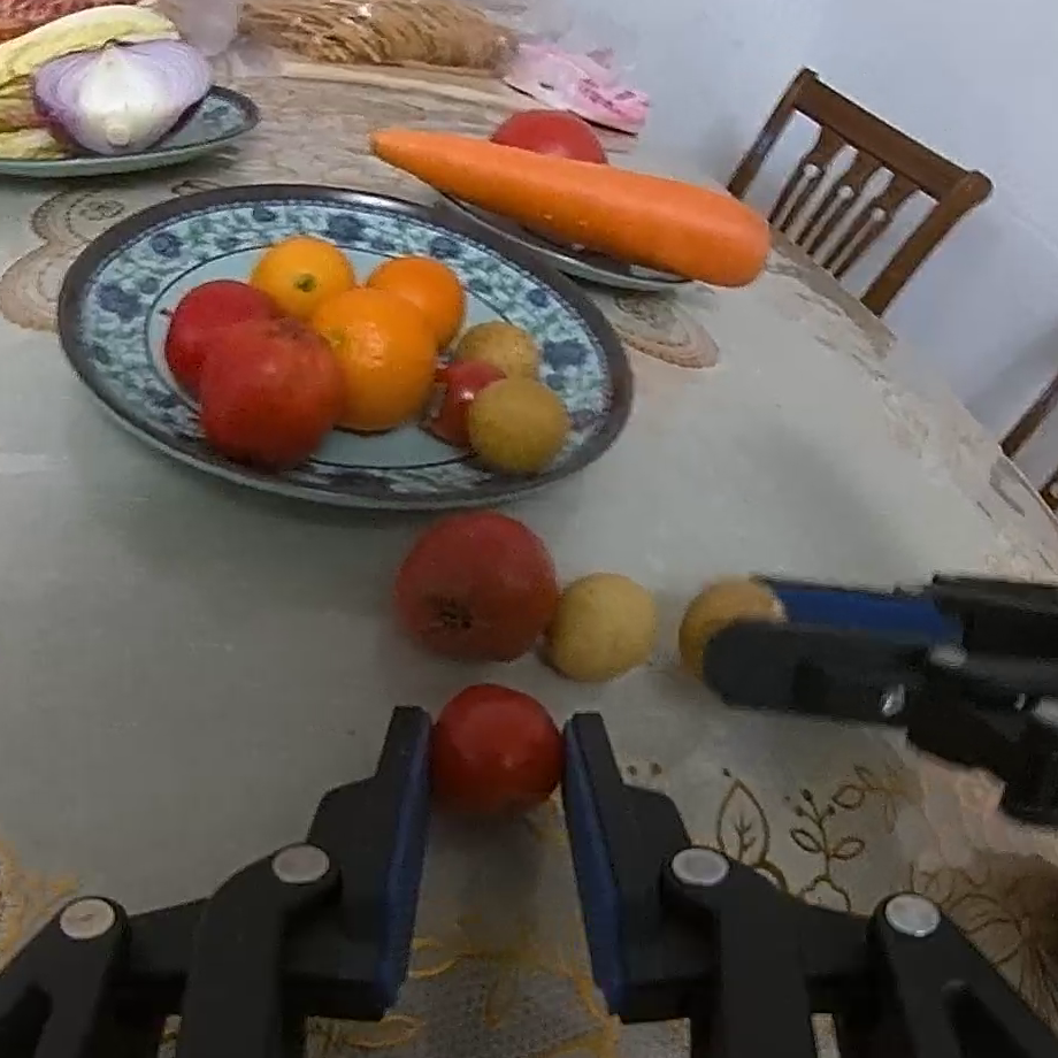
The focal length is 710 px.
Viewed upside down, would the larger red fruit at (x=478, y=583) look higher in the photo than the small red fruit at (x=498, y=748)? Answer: no
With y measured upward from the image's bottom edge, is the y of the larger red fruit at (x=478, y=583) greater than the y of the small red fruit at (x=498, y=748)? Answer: yes
